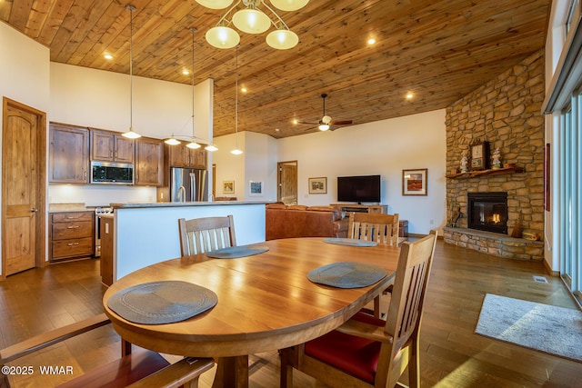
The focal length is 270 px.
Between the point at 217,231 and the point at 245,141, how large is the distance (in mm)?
7756

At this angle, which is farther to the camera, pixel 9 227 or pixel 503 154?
pixel 503 154

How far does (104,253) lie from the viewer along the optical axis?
10.9 feet

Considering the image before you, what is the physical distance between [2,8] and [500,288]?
22.9 ft

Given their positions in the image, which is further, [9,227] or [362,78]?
[362,78]

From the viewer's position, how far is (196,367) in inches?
31.7

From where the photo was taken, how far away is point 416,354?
1368 mm

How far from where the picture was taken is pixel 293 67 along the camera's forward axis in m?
5.17

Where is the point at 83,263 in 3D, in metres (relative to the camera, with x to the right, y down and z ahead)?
(-3.32, 1.12, 4.35)

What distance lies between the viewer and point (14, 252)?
378 cm

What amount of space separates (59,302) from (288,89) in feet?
17.6

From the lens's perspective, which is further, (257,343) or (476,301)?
(476,301)

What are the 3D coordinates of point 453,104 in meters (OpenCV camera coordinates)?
(3.86, -2.14, 6.48)

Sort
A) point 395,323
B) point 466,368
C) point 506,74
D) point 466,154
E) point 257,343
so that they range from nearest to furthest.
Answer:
point 257,343
point 395,323
point 466,368
point 506,74
point 466,154

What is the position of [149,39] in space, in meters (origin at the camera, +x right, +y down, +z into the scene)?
(-2.15, -2.35, 4.15)

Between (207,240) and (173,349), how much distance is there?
4.00 feet

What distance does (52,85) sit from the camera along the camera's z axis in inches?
182

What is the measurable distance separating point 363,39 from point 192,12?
2462mm

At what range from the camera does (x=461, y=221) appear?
6.18m

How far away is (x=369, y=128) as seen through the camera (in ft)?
27.0

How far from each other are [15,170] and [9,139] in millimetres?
431

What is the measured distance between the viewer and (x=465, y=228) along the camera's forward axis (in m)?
6.04

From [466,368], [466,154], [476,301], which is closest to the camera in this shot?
[466,368]
